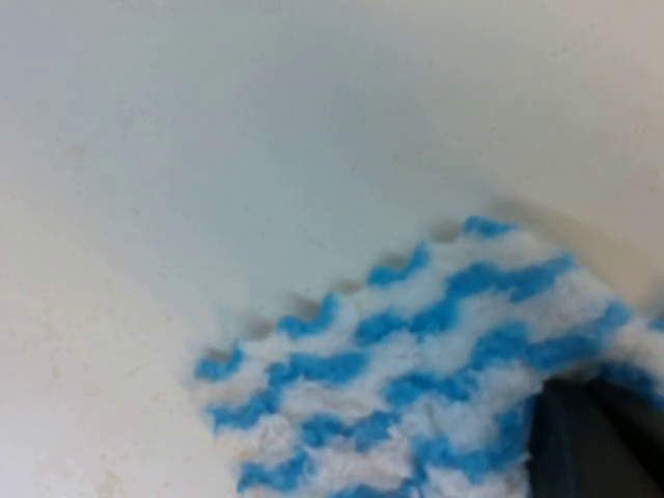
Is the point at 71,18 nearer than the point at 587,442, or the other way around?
the point at 587,442

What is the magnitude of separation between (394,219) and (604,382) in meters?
0.048

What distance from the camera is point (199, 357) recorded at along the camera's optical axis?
13.1 cm

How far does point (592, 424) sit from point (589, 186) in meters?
0.045

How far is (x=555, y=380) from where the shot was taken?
115mm

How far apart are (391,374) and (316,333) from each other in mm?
17

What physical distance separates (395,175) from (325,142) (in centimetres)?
1.5

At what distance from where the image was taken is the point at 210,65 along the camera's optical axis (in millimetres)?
128

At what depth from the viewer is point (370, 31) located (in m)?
0.122

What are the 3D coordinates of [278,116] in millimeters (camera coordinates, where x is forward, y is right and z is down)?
(125, -9, -28)

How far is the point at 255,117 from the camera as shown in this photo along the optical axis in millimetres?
126

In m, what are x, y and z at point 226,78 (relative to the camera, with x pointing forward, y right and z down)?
(0.127, -0.020, -0.036)

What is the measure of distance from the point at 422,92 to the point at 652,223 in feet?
0.159

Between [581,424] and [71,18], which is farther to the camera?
[71,18]

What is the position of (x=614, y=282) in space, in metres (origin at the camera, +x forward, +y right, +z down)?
(0.117, 0.054, 0.005)

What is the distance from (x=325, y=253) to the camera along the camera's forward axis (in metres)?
0.125

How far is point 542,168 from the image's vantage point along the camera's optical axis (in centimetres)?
11.8

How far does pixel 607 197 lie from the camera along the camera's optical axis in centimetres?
11.6

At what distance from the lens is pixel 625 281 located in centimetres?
11.7

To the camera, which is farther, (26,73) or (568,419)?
(26,73)

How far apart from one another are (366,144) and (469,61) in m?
0.024
